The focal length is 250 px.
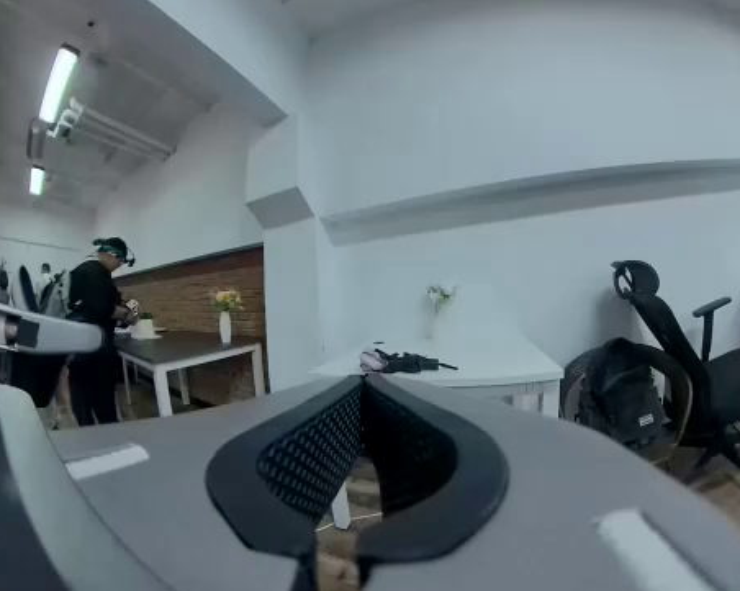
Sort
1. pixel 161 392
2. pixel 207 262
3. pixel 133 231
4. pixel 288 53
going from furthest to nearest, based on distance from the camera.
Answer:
pixel 133 231
pixel 207 262
pixel 288 53
pixel 161 392

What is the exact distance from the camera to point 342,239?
1.468 metres

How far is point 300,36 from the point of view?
1.275 m

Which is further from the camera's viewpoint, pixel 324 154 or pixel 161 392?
pixel 324 154

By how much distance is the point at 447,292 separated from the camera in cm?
111.7

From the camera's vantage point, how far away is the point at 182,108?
1894 millimetres

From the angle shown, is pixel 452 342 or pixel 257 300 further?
pixel 257 300

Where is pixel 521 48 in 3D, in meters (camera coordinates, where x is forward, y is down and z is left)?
(0.866, -1.384, -0.911)

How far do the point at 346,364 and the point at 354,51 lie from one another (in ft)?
6.537

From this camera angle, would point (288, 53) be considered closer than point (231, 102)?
No

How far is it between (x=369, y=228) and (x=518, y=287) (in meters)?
0.870

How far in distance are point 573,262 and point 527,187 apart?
445mm

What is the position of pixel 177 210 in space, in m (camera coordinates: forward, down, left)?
(1.991, -0.794, 1.942)

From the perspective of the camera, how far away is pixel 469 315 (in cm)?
122.3

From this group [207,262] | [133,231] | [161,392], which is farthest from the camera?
[133,231]

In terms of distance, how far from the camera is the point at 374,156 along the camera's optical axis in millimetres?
1209

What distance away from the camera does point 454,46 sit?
39.46 inches

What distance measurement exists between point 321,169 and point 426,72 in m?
0.872

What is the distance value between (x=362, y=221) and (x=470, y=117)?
0.840m

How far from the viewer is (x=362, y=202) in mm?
1244

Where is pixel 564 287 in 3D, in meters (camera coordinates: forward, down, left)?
(1.047, -0.010, -0.953)

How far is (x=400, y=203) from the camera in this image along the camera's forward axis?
122.3 centimetres

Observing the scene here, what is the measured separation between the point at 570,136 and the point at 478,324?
3.454 ft
